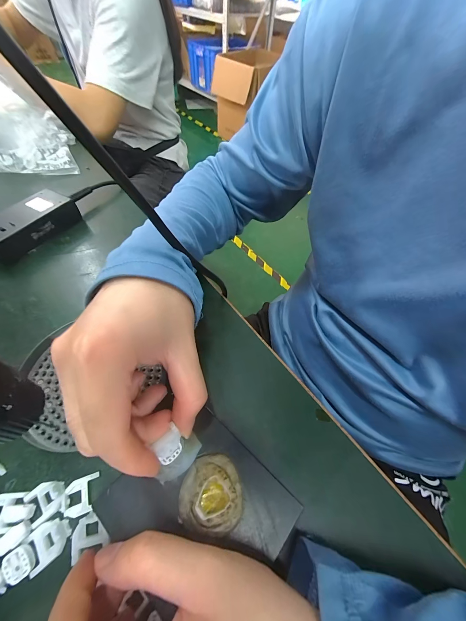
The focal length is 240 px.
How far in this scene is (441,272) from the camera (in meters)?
0.174

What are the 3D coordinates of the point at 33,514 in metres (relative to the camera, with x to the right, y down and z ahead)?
(-0.134, 0.137, 0.160)

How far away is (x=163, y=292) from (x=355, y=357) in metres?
0.227

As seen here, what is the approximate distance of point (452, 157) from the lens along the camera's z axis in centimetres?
14.8

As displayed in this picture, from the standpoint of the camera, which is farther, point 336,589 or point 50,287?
point 50,287

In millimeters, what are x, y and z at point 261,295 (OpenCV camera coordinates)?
(161, -83, 1337)

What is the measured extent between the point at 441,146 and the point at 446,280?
0.088 meters

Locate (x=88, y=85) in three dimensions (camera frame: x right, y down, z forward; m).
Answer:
(-0.294, -0.459, 0.483)

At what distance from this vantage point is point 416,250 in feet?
0.607

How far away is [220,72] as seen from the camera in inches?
76.65

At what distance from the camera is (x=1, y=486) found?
17.0cm

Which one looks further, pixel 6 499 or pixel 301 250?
pixel 301 250

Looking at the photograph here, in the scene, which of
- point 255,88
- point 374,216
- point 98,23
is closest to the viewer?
point 374,216

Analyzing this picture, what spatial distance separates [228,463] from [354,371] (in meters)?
0.176

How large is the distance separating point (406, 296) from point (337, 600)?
199mm

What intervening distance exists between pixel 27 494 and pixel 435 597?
26.4cm

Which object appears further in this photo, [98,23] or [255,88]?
[255,88]

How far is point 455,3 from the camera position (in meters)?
0.128

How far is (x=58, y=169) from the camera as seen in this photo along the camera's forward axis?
408 millimetres

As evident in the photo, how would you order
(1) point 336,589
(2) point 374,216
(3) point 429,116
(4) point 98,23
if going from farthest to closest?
(4) point 98,23 → (2) point 374,216 → (3) point 429,116 → (1) point 336,589

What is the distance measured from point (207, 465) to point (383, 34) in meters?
0.304

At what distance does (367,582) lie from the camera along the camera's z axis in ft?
0.431

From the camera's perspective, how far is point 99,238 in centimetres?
32.6
